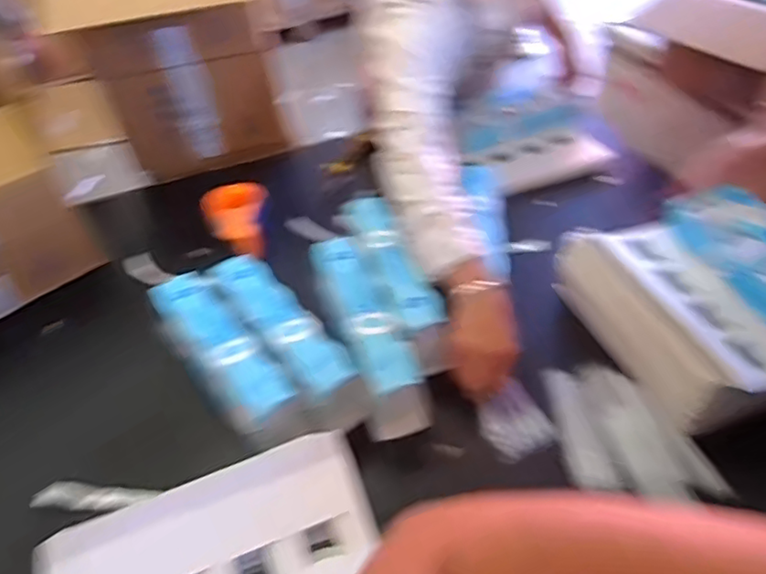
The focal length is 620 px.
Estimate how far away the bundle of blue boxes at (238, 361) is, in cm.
78.1
